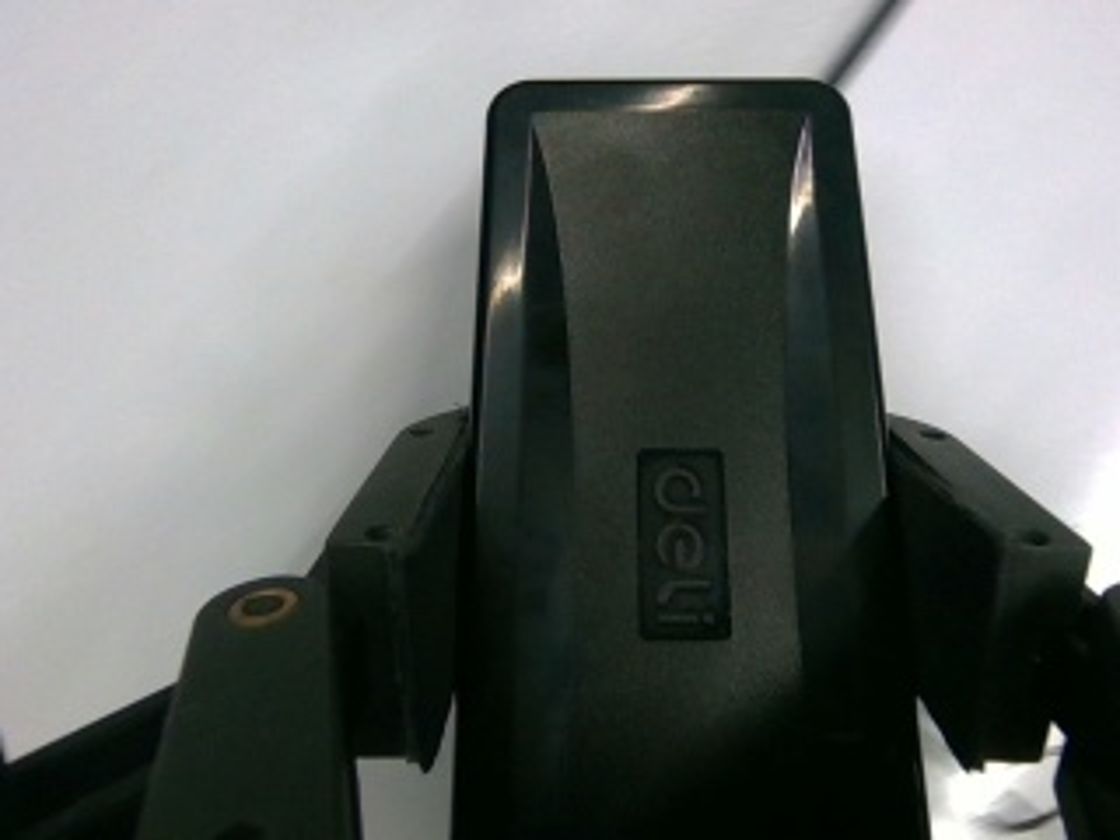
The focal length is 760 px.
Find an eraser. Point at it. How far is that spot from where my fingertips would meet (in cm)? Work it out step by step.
Where the fingertips would meet: pixel (667, 470), depth ≈ 11.4 cm
Eraser: pixel (673, 456), depth ≈ 8.0 cm
Forward = object depth - fingertip depth = 8.0 - 11.4 = -3.4 cm
Right of the fingertips ≈ -0.2 cm
Down from the fingertips ≈ -0.4 cm
Straight-line distance = sqrt(forward^2 + right^2 + down^2) = sqrt((-3.4)^2 + (-0.2)^2 + (-0.4)^2) = 3.4 cm
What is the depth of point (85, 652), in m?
0.12
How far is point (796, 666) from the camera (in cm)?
7.3
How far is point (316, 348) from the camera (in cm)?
13.4
